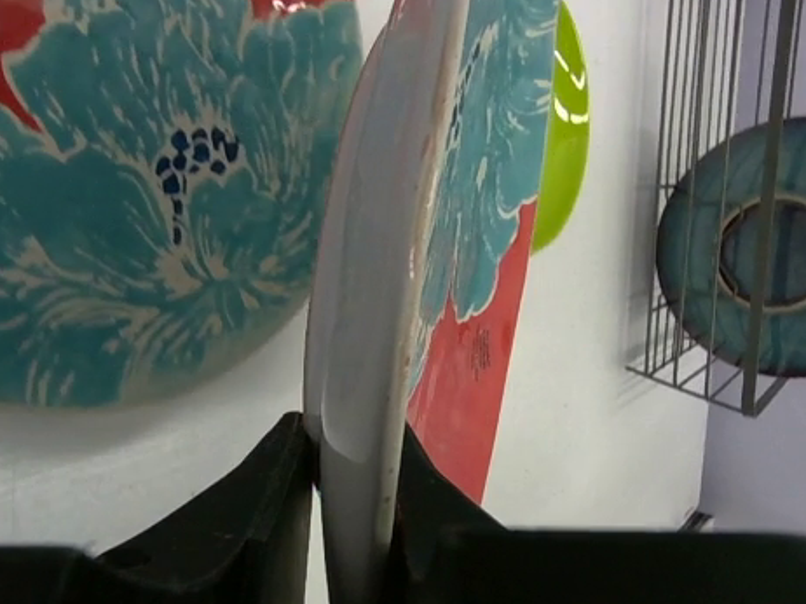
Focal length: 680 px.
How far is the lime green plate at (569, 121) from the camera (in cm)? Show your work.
Physical size ≈ 12.1 cm
Edges: (555, 237), (579, 38)
Apparent size = sqrt((579 - 555)^2 + (237 - 38)^2) = 200 px
Distance = focal length * physical size / apparent size = 680 * 12.1 / 200 = 41.1 cm
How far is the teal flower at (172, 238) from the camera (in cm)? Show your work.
Physical size ≈ 11.8 cm
Edges: (15, 52), (258, 340)
Apparent size = sqrt((258 - 15)^2 + (340 - 52)^2) = 377 px
Distance = focal length * physical size / apparent size = 680 * 11.8 / 377 = 21.3 cm
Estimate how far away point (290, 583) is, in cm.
9.8
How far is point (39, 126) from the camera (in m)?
0.197
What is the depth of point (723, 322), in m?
0.582
